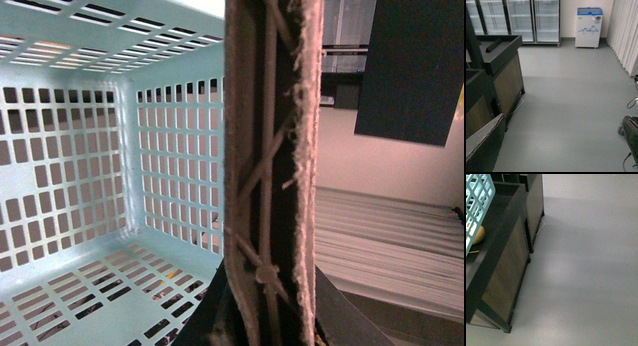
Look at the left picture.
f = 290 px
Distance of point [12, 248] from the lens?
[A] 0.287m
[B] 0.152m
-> A
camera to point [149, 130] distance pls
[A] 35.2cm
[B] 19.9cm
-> A
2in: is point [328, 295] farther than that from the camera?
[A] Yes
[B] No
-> A
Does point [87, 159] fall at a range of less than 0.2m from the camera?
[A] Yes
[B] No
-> B
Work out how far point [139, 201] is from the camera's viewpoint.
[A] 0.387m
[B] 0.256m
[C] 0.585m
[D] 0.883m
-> A
